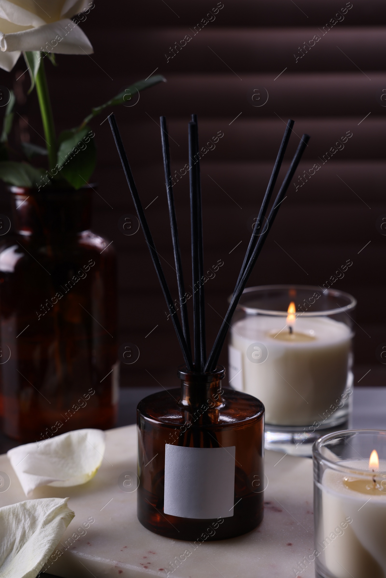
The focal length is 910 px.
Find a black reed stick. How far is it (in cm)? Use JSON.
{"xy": [150, 240], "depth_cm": 49.9}
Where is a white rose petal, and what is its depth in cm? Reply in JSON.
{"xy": [59, 459], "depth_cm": 56.4}
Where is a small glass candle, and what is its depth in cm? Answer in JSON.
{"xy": [294, 361], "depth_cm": 60.6}
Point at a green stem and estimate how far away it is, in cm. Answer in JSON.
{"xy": [47, 114], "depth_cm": 61.3}
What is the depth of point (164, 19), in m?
0.825
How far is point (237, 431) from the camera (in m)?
0.491
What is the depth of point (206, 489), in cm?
48.5
